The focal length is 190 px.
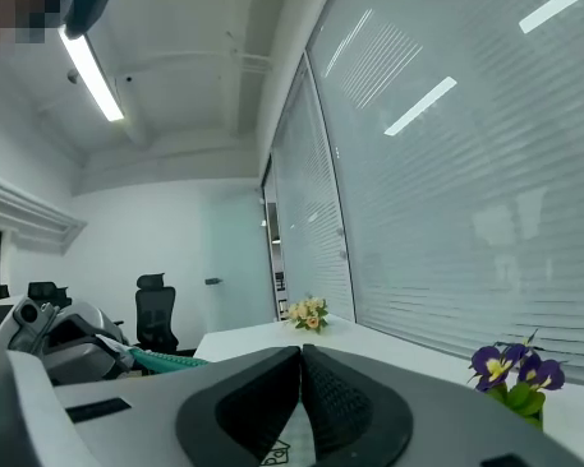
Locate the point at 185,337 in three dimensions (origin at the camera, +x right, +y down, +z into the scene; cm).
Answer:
(-136.1, 128.5, 207.9)

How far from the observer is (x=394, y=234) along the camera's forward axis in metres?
0.53

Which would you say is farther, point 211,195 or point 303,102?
point 211,195

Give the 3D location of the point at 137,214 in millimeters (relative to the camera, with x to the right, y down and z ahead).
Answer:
(-2074, -287, 2241)

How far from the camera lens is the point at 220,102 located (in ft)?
7.80

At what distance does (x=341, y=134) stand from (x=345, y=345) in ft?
2.58

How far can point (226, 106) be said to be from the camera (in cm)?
229.8

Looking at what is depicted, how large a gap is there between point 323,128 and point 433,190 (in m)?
0.65

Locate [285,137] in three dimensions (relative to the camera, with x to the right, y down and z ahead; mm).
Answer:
(-57, -794, 1522)

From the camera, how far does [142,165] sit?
2.40 m

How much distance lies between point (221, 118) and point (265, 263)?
2262mm

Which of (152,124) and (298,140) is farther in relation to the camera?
(152,124)

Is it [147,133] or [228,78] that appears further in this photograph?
[147,133]

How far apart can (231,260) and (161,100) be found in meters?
2.33

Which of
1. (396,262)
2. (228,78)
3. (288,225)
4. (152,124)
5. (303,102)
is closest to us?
(396,262)

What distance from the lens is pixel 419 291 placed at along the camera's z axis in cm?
43.4

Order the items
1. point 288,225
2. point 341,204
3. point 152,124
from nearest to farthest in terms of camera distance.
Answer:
point 341,204
point 288,225
point 152,124

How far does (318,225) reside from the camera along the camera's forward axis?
1.01 m

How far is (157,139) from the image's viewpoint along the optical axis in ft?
8.36

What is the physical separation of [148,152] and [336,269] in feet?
10.41

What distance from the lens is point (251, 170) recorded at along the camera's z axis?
280.5cm

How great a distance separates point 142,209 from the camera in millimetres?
2274

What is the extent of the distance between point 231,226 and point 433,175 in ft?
7.98
